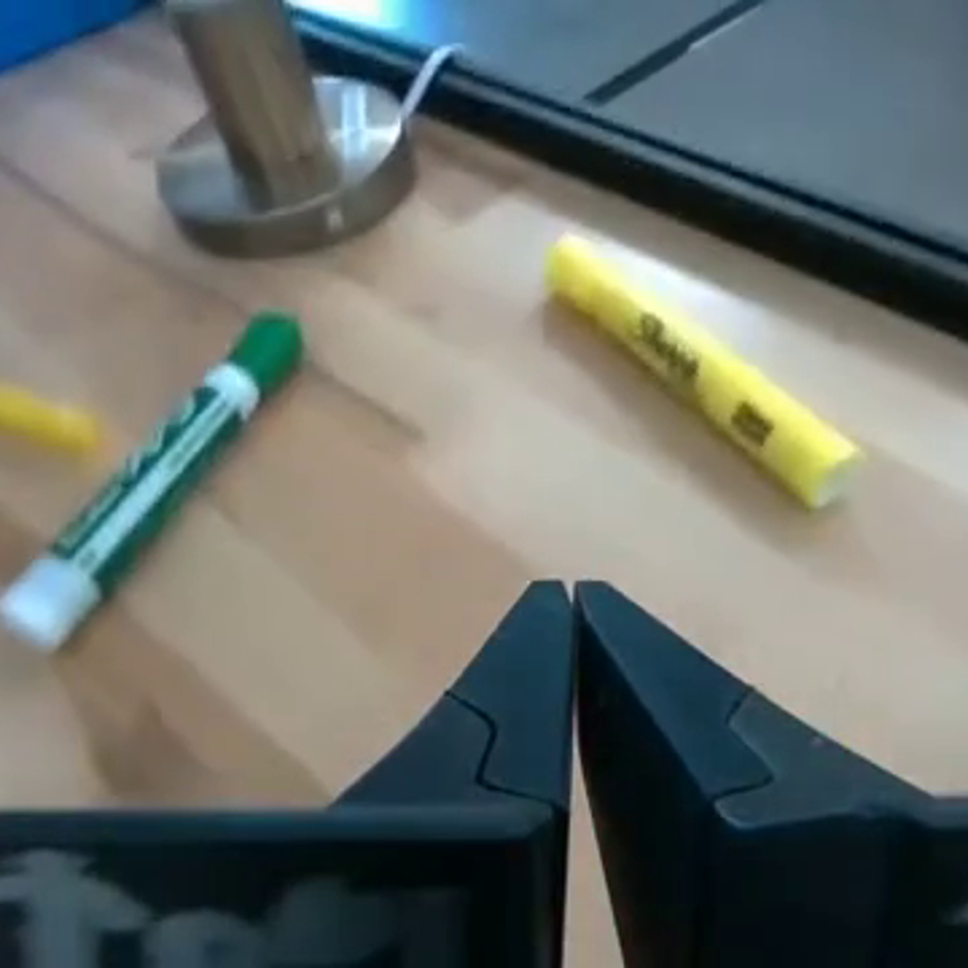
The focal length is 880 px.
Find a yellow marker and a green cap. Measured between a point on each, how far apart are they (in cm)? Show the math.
Yellow marker: at (764, 420), depth ≈ 22.6 cm
Green cap: at (270, 348), depth ≈ 26.9 cm
Offset in the image plane ≈ 14.1 cm
Depth offset = 26.9 − 22.6 = 4.3 cm
Total distance = √(offset in the image plane² + depth offset²) = √(14.1² + 4.3²) = 14.7 cm
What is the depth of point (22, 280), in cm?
33.2
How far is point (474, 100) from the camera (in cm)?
35.3
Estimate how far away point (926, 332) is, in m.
0.262
